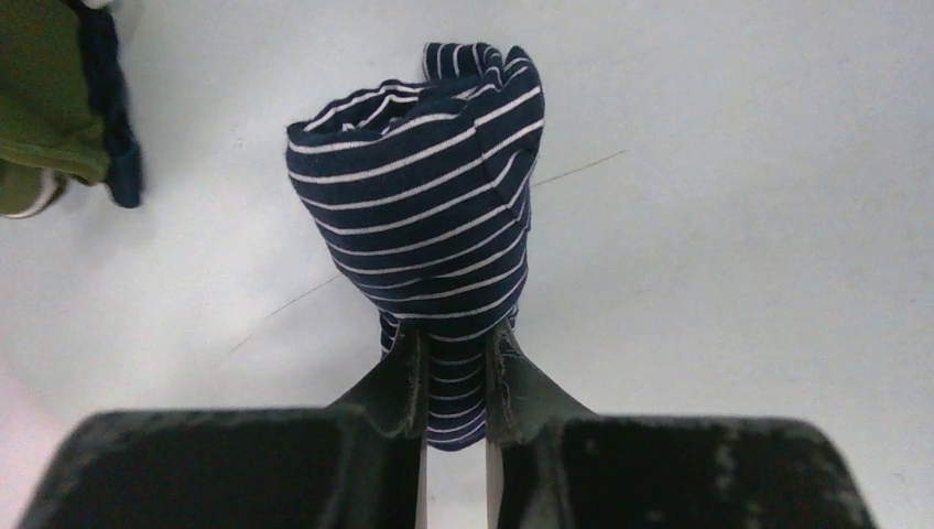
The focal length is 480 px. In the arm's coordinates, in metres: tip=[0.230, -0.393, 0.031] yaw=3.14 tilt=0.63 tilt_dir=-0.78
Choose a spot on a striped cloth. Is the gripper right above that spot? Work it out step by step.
Striped cloth: pixel (410, 160)
Spot straight below the gripper: (491, 298)
Error right in the picture ≈ 0.000 m
Error up in the picture ≈ 0.057 m
Picture right, in the arm's axes = (cos(yaw), sin(yaw)) = (cos(3.14), sin(3.14)) = (-1.000, 0.002)
Picture up, in the arm's axes = (-sin(yaw), cos(yaw)) = (-0.002, -1.000)
Move = error right × picture right + error up × picture up = 0.000 × (-1.000, 0.002) + 0.057 × (-0.002, -1.000) = (0.000, -0.057) m
New position = tip + move = (0.230, -0.393) + (0.000, -0.057) = (0.230, -0.450) m
Length of the move = √(0.000² + (-0.057)²) = 0.057 m
Lined up (within 0.02 m)? 0.057 ≥ 0.02, so no
